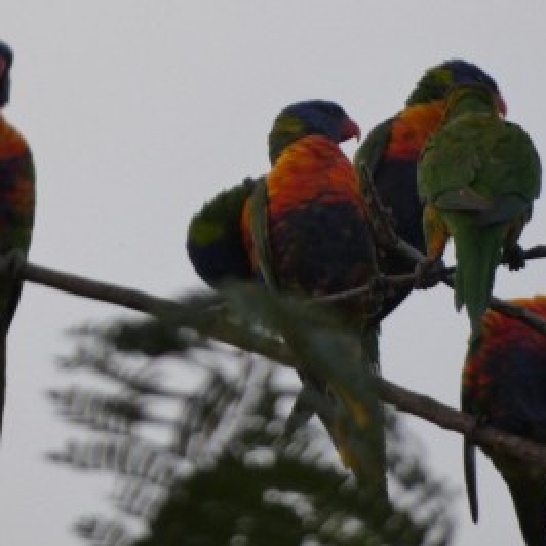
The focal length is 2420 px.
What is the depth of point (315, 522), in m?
0.743
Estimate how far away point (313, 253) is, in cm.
149.4
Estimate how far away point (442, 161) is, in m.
1.410
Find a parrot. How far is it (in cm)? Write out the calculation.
Pixel: (306, 263)
Edges: (278, 115), (384, 493)
Apparent span = sqrt((384 - 278)^2 + (493 - 115)^2) = 393 px
Actual span ≈ 24.5 cm
Distance = focal length * actual span / apparent span = 2420 * 24.5 / 393 = 150.9 cm
